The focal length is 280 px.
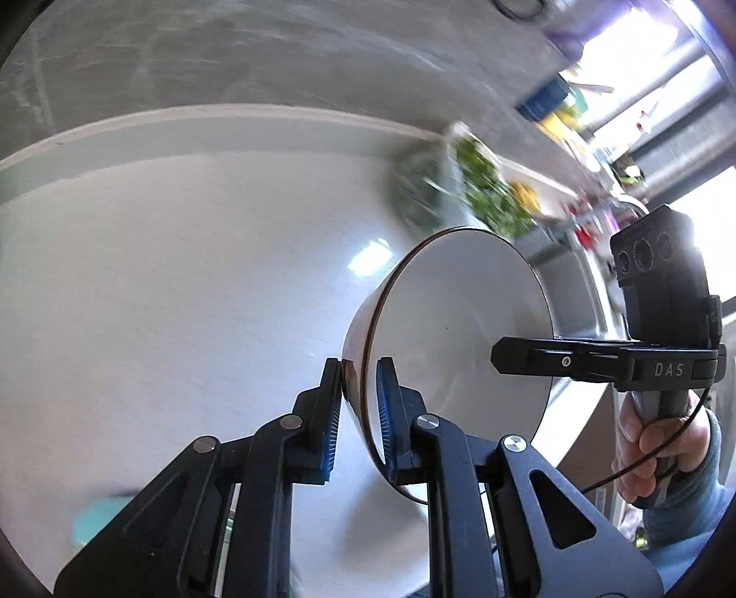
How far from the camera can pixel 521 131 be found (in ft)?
1.488

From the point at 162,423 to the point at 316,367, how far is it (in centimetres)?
17.3

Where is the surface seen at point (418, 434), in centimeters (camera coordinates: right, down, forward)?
(1.6, 3.7, 7.6)

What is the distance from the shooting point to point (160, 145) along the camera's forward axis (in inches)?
9.58

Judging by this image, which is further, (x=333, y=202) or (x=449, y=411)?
(x=333, y=202)

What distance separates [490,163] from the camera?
391mm

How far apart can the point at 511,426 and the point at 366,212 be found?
32.8 centimetres

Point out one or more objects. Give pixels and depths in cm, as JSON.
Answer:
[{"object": "white worktop", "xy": [184, 275], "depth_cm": 25.6}]

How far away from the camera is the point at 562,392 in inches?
20.43

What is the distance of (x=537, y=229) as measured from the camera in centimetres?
76.7

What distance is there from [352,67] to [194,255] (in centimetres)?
29.6

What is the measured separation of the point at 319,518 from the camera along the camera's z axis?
9.48 inches

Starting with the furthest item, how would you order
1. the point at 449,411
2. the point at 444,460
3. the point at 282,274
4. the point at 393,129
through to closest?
1. the point at 393,129
2. the point at 282,274
3. the point at 449,411
4. the point at 444,460

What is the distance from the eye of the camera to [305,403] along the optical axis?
0.306 feet

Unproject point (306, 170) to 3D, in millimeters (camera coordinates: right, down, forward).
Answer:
(-79, -191, 365)

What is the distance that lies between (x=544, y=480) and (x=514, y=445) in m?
0.015

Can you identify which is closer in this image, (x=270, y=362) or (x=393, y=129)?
(x=270, y=362)

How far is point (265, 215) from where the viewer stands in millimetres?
319
